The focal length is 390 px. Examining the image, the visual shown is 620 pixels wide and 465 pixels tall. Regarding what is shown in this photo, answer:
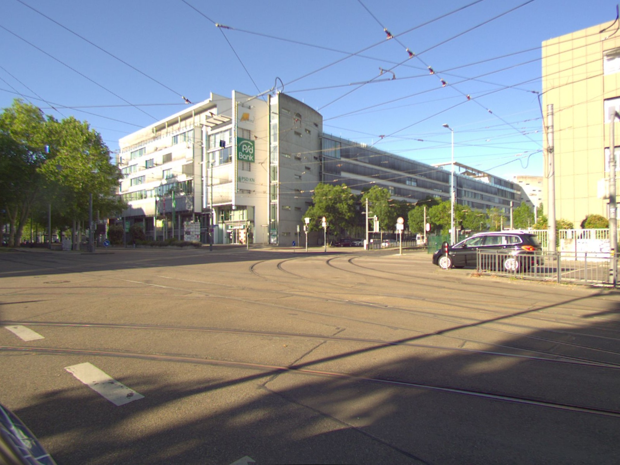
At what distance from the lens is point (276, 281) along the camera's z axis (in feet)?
47.8

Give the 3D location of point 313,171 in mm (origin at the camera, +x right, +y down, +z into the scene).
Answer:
(747, -11103, 72836)

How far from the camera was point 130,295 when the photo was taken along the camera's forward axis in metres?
11.4

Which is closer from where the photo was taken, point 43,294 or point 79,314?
point 79,314

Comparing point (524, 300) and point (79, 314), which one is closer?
point (79, 314)

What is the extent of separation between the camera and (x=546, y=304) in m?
8.75

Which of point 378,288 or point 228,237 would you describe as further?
point 228,237

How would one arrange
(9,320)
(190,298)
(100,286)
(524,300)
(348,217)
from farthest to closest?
(348,217)
(100,286)
(190,298)
(524,300)
(9,320)

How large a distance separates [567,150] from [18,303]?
150ft

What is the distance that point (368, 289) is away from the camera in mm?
12008

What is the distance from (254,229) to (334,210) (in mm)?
14134

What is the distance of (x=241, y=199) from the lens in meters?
64.7

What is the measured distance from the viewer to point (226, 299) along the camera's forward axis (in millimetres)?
10325

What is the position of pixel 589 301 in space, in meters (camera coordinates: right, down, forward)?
(6.62, 1.59, 9.04)

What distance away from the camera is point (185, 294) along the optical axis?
37.4 feet

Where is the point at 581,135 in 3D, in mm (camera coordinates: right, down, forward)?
(27212, -9434, 38233)

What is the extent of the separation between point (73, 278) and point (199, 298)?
9.93 meters

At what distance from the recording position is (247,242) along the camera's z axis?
239ft

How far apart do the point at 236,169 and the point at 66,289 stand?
172 ft

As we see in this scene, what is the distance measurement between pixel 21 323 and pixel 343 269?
573 inches

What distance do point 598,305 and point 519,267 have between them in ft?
22.0

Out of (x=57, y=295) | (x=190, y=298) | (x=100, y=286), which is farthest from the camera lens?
(x=100, y=286)

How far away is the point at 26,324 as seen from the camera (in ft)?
24.6
